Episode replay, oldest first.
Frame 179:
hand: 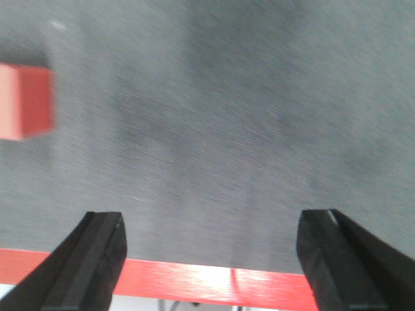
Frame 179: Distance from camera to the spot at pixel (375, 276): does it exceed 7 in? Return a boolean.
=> false
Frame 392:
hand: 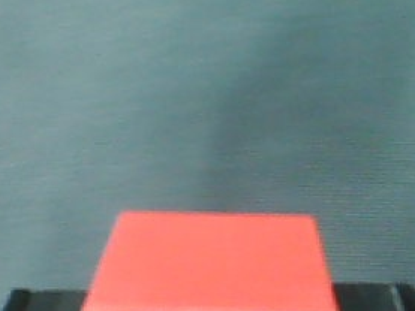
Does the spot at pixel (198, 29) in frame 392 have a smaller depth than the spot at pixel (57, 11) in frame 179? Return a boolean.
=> false
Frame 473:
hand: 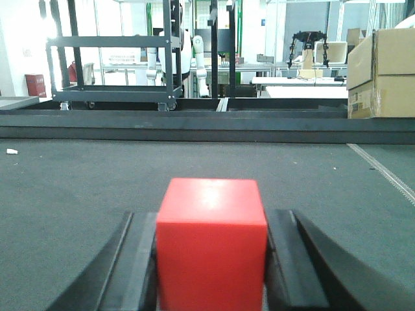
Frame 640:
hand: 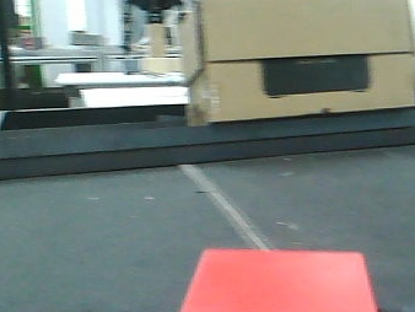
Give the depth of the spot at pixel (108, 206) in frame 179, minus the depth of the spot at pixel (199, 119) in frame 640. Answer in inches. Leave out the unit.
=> -48.0
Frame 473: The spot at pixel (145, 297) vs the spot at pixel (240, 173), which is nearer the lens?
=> spot at pixel (145, 297)
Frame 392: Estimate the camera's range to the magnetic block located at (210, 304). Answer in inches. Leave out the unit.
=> 3.7
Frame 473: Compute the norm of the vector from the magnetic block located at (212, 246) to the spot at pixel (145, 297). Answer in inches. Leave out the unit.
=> 0.9
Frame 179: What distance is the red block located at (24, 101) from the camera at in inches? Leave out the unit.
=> 6.5
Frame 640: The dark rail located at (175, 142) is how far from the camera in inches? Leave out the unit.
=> 50.5
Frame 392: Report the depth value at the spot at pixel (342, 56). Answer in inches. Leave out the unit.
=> 10.4
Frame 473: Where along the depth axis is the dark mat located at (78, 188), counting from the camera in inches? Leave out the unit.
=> 27.6
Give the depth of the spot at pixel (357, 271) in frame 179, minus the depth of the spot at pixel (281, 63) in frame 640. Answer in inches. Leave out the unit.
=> -49.0
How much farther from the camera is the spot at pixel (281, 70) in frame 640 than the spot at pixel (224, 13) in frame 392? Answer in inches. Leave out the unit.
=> 41.6
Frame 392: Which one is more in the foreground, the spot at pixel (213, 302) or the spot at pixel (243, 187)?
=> spot at pixel (213, 302)
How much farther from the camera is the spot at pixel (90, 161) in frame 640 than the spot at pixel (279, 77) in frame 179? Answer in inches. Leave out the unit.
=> 42.5
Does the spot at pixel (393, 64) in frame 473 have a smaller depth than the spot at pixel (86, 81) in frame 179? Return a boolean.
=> false
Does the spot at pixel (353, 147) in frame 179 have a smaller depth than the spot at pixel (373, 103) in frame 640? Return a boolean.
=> true
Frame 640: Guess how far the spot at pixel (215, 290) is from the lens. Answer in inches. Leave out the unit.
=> 4.2
